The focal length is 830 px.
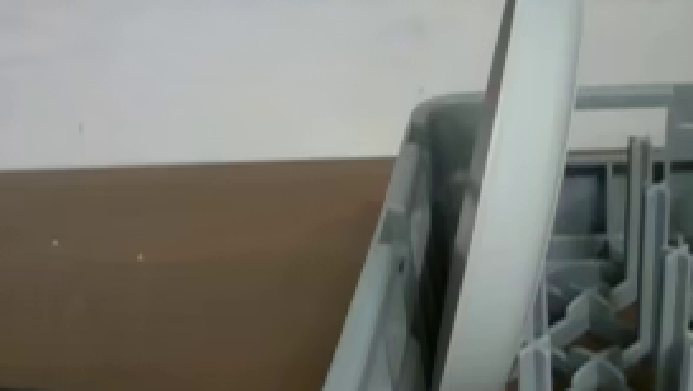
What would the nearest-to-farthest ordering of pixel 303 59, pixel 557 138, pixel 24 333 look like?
pixel 557 138 → pixel 24 333 → pixel 303 59

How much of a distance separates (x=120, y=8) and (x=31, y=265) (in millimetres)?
197

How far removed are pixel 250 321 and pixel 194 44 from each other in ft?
0.841

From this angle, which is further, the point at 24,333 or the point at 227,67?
the point at 227,67

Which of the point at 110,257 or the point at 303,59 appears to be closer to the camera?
the point at 110,257

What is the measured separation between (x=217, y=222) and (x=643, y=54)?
321mm

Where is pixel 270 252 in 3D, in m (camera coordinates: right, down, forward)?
(-0.045, 0.036, 0.530)

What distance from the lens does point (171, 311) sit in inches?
19.01

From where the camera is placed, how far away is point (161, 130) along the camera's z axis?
67.5cm

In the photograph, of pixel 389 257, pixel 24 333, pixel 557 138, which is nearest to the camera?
pixel 557 138

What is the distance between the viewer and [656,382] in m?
0.313

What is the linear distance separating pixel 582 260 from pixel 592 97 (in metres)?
0.088

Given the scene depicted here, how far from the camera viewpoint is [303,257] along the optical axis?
0.517m

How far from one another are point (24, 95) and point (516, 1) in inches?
21.00

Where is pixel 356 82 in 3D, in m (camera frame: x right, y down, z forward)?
(0.010, -0.083, 0.626)

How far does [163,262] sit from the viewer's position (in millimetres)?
539

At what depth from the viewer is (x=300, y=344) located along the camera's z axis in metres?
0.434

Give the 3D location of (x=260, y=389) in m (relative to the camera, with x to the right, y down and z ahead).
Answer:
(-0.039, 0.093, 0.403)

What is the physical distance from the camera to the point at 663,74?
578 mm

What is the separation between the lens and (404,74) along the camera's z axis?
617mm

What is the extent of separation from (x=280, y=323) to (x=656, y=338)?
200 millimetres

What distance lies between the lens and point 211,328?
1.509 ft

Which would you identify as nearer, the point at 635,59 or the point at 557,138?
the point at 557,138
